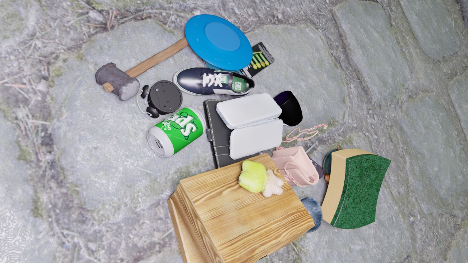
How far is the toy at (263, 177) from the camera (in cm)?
80.9
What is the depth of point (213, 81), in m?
0.914
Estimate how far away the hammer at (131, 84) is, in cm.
89.4
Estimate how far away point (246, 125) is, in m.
0.939
